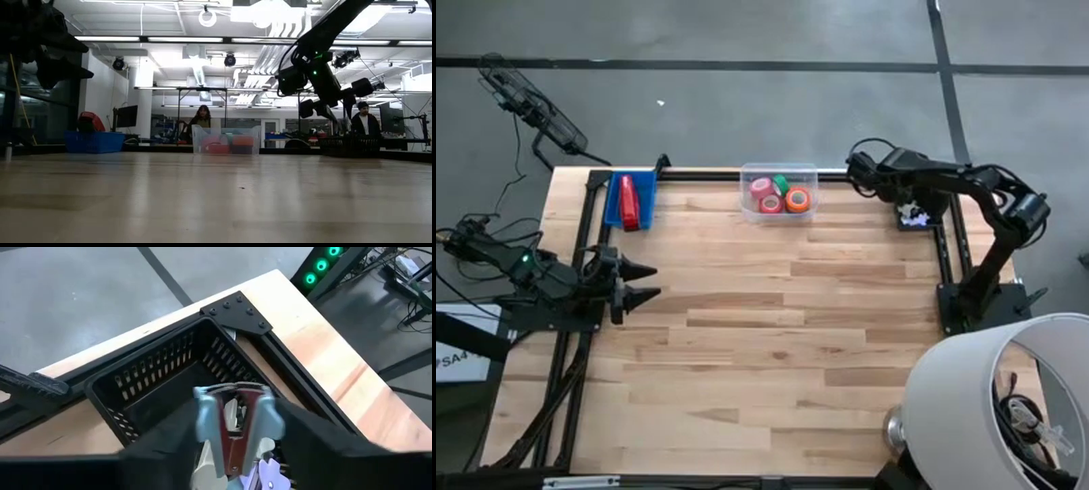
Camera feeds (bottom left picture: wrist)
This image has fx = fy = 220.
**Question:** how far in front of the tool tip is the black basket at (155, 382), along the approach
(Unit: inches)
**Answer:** Roughly 3.5 inches.

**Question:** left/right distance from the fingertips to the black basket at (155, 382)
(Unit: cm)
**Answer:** Best guess: 7.0 centimetres to the left.

